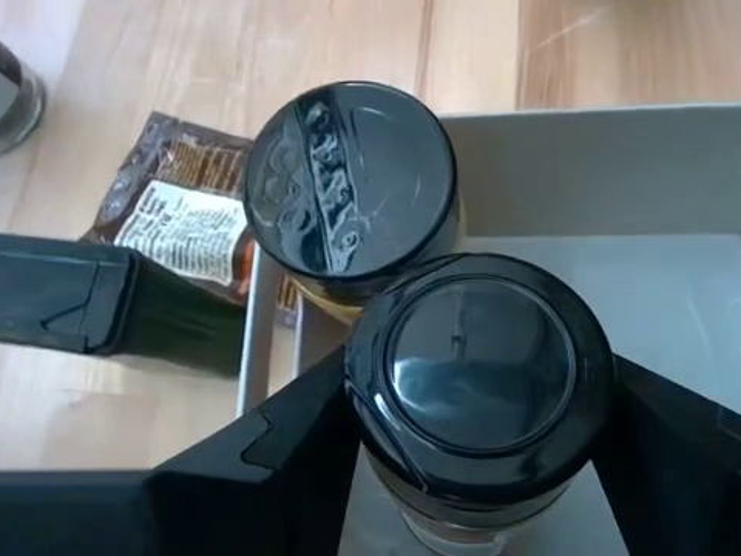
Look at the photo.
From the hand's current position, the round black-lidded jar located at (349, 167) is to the left.
